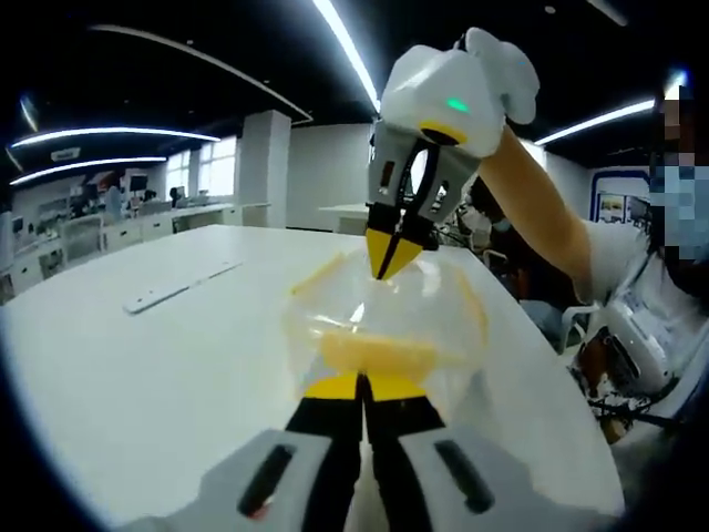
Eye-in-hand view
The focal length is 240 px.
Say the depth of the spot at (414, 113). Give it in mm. About 94 mm.
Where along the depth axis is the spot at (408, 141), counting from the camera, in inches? About 5.8 in.
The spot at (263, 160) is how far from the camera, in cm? About 380.4 cm.
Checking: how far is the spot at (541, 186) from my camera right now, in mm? About 194 mm.
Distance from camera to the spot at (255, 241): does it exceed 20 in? Yes.
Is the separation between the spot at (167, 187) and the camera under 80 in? No.
